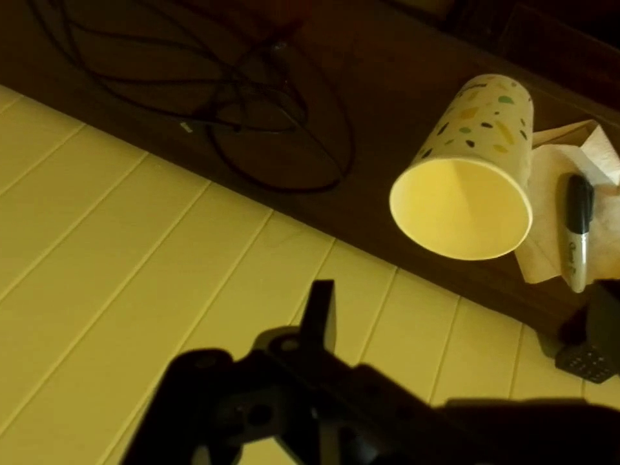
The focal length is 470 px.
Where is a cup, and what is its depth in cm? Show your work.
Position in the image: (458, 201)
Edges: (430, 251), (532, 107)
Size in the image = sqrt((532 - 430)**2 + (251 - 107)**2) = 176 px
Actual size ~ 12.1 cm
Distance from the camera = focal length * actual size / size in the image = 470 * 12.1 / 176 = 32.3 cm
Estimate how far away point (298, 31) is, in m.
0.366
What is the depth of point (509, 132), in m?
0.288
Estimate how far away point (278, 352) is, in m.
0.112
